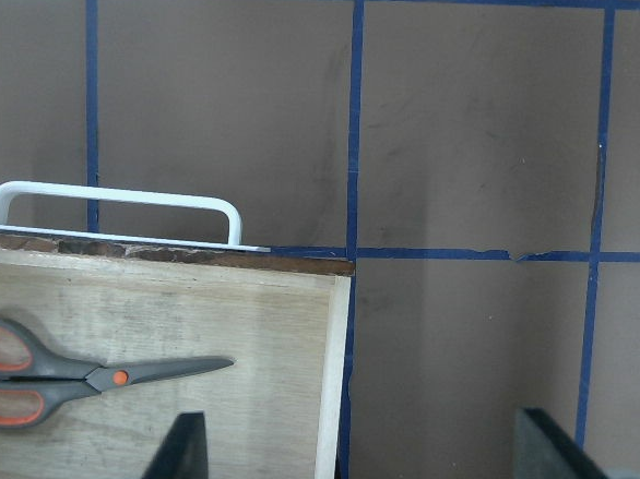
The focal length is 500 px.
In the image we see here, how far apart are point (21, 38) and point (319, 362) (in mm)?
395

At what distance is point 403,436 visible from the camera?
50.6 centimetres

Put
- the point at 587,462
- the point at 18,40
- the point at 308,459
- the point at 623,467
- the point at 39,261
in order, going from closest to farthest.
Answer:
the point at 587,462
the point at 39,261
the point at 308,459
the point at 18,40
the point at 623,467

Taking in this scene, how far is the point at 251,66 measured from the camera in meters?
0.464

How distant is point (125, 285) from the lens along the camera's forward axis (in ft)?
1.195

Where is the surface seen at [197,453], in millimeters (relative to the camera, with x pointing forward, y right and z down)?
(135, -33, 57)

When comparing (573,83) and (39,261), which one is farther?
(573,83)

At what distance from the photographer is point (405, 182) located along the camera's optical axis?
0.479 metres

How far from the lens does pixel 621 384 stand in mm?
505

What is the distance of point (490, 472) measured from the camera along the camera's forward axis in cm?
51.2

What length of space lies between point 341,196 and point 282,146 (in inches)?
2.87

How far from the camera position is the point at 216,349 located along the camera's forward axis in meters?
0.367

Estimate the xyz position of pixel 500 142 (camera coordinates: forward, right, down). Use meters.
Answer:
(0.477, 0.172, -0.092)

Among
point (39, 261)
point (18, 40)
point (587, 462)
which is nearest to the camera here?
point (587, 462)

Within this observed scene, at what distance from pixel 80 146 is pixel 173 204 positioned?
19.4 cm

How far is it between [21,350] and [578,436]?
0.511 m

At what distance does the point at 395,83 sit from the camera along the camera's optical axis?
0.469 metres

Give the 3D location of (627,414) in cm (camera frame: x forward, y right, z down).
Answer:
(50.8, 31.0, 17.7)

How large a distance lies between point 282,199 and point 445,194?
0.509 ft

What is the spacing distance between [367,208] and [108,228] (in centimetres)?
24.6

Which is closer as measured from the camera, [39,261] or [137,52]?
[39,261]

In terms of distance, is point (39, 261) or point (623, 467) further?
point (623, 467)

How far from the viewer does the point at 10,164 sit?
46.9cm
